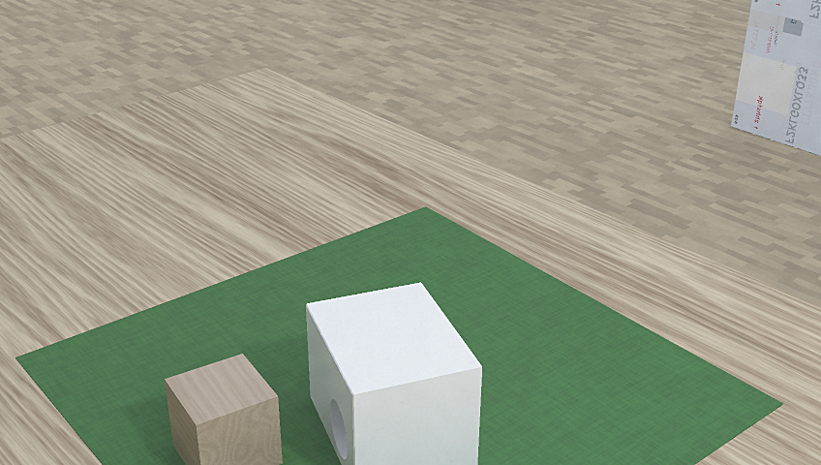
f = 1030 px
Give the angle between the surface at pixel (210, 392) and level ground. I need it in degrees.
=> 0
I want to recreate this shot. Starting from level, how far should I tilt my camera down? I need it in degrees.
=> 28
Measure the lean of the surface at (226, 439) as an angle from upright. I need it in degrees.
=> 0
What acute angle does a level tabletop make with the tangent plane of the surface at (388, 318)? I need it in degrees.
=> 0
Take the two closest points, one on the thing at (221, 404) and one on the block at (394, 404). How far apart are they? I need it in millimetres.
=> 24
